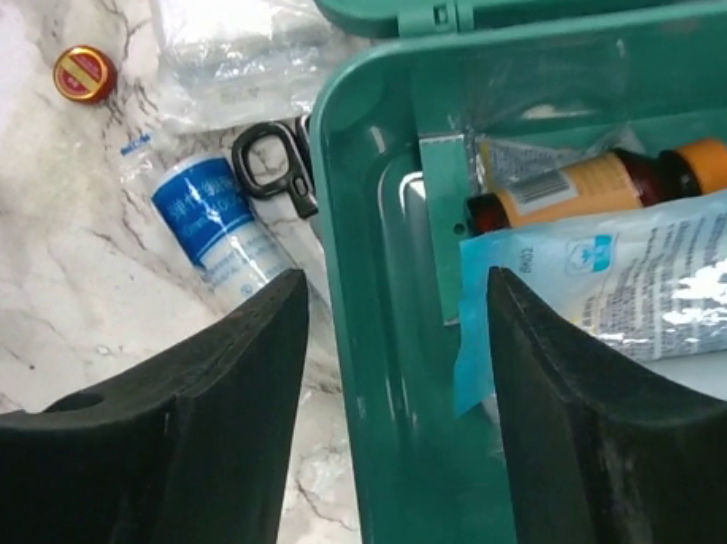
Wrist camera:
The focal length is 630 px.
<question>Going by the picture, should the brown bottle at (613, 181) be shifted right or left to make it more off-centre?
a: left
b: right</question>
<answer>b</answer>
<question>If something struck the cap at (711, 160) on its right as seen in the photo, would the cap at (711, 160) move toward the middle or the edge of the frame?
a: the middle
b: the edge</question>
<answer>a</answer>
